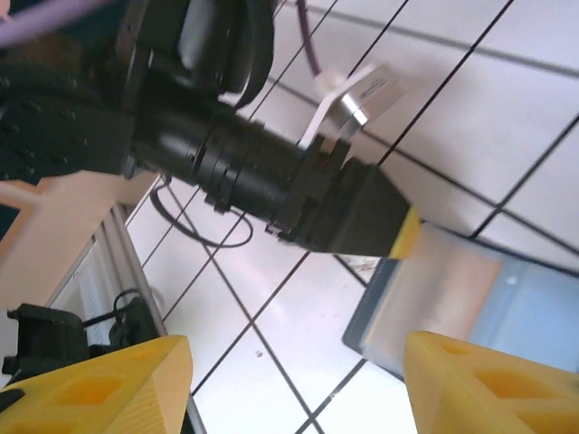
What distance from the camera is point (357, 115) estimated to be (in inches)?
8.97

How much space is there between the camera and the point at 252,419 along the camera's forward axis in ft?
0.971

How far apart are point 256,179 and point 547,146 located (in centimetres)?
19.1

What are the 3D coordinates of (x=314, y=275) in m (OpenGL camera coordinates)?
(0.022, -0.047, -0.307)

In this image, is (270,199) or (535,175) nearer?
(270,199)

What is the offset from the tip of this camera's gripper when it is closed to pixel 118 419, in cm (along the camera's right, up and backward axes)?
(-3.0, 0.2, 3.5)

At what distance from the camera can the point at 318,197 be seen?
0.196 m

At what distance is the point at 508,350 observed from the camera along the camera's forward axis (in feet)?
0.663

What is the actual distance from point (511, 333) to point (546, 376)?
6.50 inches

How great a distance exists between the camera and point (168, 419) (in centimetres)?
7.9

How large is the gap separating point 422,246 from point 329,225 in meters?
0.086

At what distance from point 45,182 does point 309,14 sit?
443mm

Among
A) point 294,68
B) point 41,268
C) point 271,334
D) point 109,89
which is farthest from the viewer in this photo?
point 41,268

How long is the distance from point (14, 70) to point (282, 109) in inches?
11.44

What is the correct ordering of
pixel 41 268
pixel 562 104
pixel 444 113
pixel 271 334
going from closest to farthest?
pixel 562 104
pixel 444 113
pixel 271 334
pixel 41 268

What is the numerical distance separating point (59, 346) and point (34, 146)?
20.9 centimetres

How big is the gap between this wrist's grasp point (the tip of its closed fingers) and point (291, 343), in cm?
21.6

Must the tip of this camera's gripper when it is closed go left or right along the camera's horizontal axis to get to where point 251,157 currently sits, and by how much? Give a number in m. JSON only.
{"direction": "left", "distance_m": 0.023}

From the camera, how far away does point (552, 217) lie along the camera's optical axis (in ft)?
0.707

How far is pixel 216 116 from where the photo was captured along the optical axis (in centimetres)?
20.0

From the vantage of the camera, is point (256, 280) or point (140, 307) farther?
point (140, 307)

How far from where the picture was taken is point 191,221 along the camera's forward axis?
445mm

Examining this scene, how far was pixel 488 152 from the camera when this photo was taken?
25.2cm

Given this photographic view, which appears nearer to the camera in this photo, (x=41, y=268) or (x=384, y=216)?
(x=384, y=216)

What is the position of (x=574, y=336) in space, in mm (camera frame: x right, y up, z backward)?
(149, -61, -185)

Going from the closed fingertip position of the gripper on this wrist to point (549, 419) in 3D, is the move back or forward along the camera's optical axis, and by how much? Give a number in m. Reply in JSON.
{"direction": "back", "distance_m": 0.036}

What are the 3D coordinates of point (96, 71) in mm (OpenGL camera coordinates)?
(-97, 75, -178)
